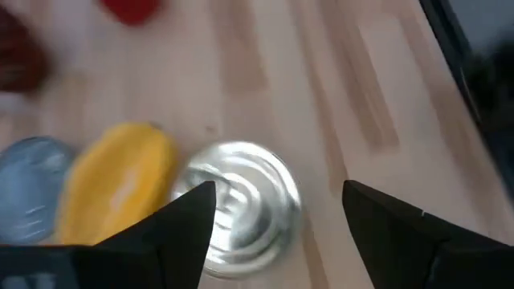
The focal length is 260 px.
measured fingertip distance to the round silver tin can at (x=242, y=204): 5.4 cm
